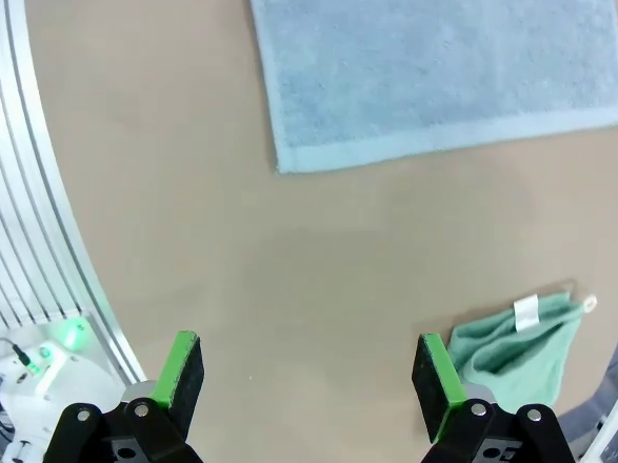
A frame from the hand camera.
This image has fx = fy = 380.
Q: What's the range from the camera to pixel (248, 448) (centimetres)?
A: 37.0
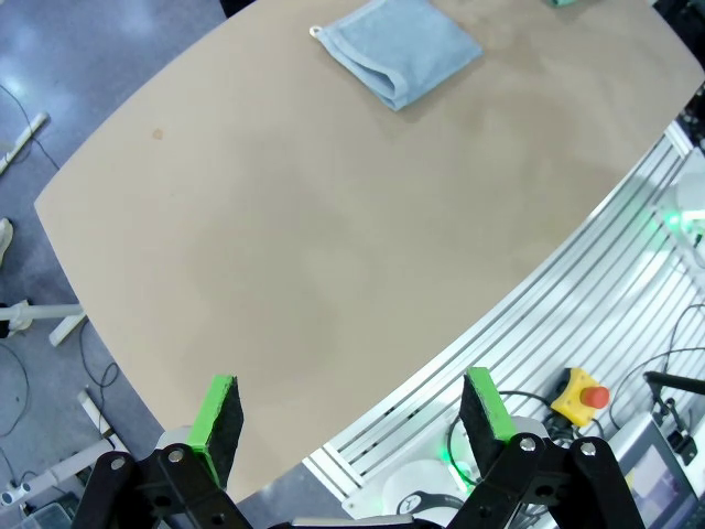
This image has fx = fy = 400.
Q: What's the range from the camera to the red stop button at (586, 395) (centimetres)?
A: 55.0
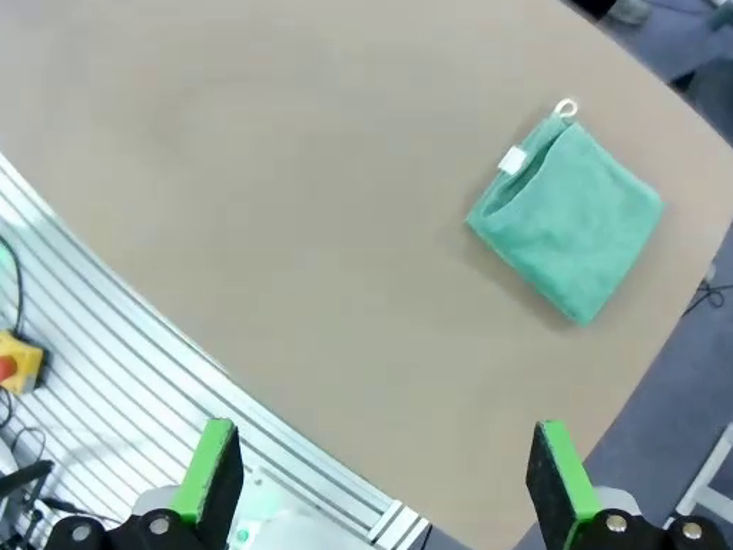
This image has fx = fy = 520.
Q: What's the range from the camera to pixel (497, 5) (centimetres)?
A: 56.6
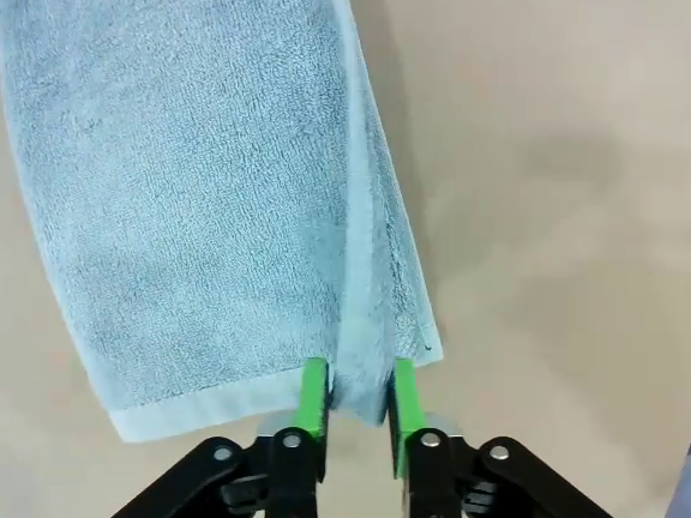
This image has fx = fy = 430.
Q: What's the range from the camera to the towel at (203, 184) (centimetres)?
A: 16.5
